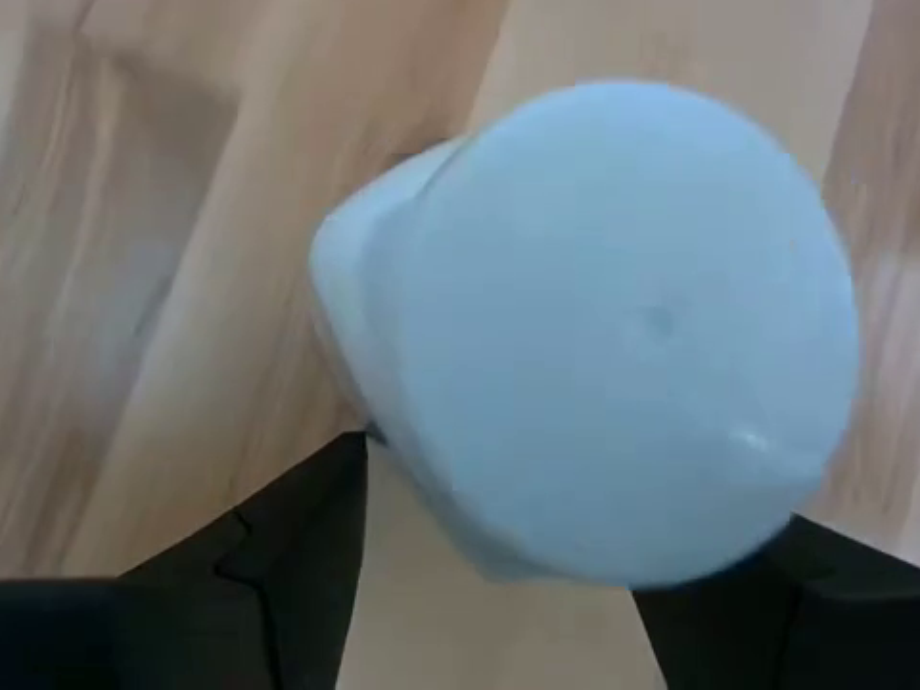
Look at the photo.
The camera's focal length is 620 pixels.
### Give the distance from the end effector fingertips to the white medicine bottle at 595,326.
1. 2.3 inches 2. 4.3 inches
1

